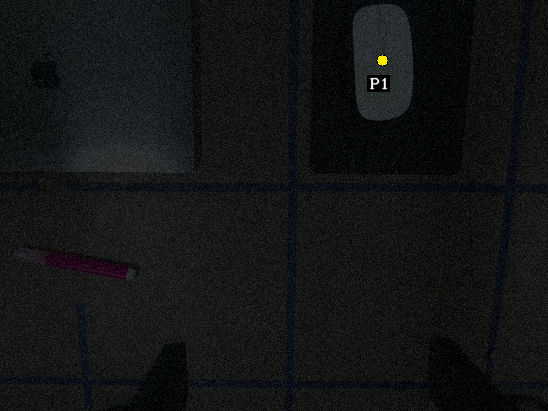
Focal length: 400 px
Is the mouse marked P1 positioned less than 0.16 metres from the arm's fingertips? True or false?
false

